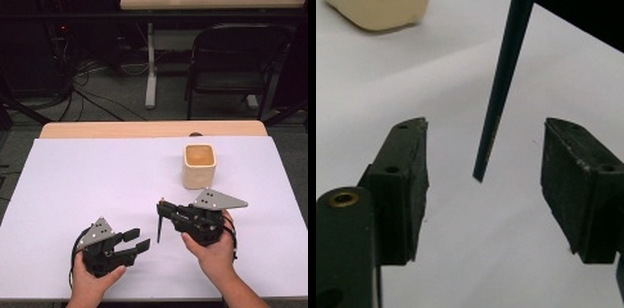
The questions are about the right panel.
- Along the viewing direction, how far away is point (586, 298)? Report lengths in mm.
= 181
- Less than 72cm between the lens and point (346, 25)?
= yes
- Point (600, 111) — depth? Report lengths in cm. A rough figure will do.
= 33
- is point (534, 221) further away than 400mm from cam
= no
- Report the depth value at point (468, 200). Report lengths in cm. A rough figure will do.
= 20
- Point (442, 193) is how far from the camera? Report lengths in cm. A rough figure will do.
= 20
